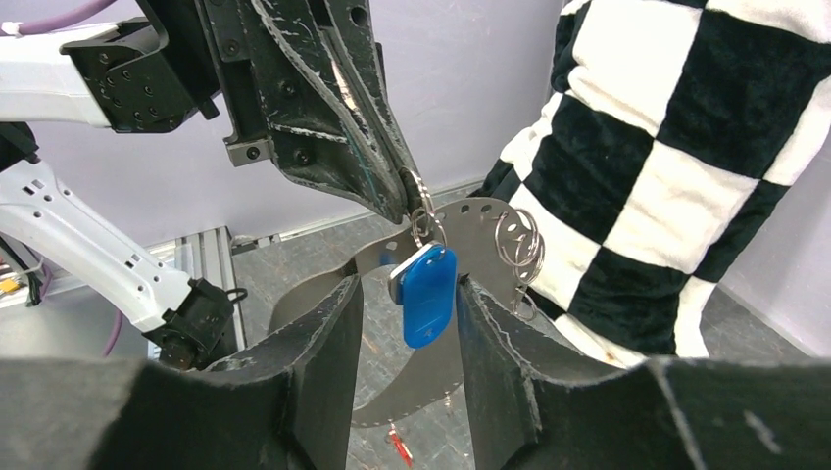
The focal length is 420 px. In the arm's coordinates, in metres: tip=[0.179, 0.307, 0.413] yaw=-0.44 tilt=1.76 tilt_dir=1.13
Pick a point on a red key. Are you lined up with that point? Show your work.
Red key: at (397, 446)
Spot straight below the gripper: (411, 371)
Offset right in the picture ≈ -0.023 m
Offset up in the picture ≈ 0.115 m (measured parallel to the ground, though from here the point appears below the landing spot)
Picture right, in the arm's axes = (cos(yaw), sin(yaw)) = (cos(-0.44), sin(-0.44)) = (0.905, -0.426)
Picture up, in the arm's axes = (-sin(yaw), cos(yaw)) = (0.426, 0.905)
Move = offset right × picture right + offset up × picture up = -0.023 × (0.905, -0.426) + 0.115 × (0.426, 0.905) = (0.028, 0.114) m
Target = tip + move = (0.179, 0.307) + (0.028, 0.114) = (0.207, 0.421) m
Length of the move = √(0.028² + 0.114²) = 0.117 m
Lined up (within 0.02 m)? 0.117 ≥ 0.02, so no
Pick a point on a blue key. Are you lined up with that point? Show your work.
Blue key: at (428, 295)
Spot straight below the gripper: (411, 371)
Offset right in the picture ≈ 0.007 m
Offset up in the picture ≈ -0.010 m (measured parallel to the ground, though from here the point appears above the landing spot)
Picture right, in the arm's axes = (cos(yaw), sin(yaw)) = (cos(-0.44), sin(-0.44)) = (0.905, -0.426)
Picture up, in the arm's axes = (-sin(yaw), cos(yaw)) = (0.426, 0.905)
Move = offset right × picture right + offset up × picture up = 0.007 × (0.905, -0.426) + (-0.010) × (0.426, 0.905) = (0.002, -0.012) m
Target = tip + move = (0.179, 0.307) + (0.002, -0.012) = (0.181, 0.295) m
Length of the move = √(0.002² + (-0.012)²) = 0.012 m
Lined up (within 0.02 m)? 0.012 < 0.02, so yes
